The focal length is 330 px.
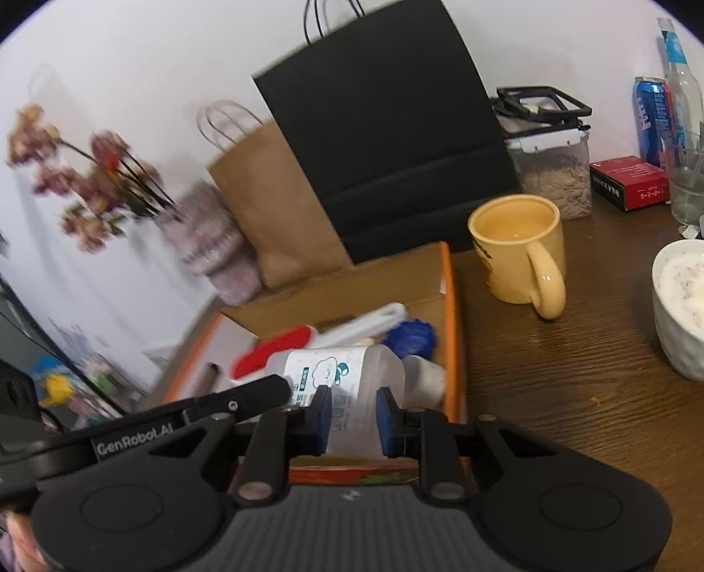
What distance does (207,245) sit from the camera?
1.775 ft

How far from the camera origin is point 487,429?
8.1 cm

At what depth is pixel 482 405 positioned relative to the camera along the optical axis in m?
0.247

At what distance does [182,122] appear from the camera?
47.6cm

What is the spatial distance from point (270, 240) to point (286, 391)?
0.446 metres

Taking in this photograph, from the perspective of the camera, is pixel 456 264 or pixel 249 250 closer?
pixel 456 264

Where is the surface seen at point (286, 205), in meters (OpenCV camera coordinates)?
(-0.104, -0.175, 0.488)

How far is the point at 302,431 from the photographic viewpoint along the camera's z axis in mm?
92

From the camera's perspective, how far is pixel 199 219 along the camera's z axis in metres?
0.520

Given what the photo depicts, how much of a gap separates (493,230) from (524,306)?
88 mm

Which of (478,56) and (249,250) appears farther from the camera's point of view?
(249,250)

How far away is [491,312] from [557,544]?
0.301 meters

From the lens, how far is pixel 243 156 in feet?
1.507

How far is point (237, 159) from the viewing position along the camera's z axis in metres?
0.467

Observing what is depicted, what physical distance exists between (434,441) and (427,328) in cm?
24.0

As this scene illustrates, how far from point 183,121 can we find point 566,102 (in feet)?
2.047

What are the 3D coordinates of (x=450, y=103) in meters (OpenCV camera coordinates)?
(0.107, -0.233, 0.289)

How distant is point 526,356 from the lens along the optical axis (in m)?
0.257

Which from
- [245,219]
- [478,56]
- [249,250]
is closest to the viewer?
[478,56]

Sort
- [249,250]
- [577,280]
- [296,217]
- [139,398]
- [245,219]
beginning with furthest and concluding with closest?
[139,398] > [249,250] > [245,219] > [296,217] > [577,280]

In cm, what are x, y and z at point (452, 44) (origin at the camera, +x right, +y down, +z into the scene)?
(10.4, -28.2, 23.8)

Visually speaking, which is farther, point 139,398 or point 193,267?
point 139,398

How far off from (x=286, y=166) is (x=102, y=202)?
315 mm
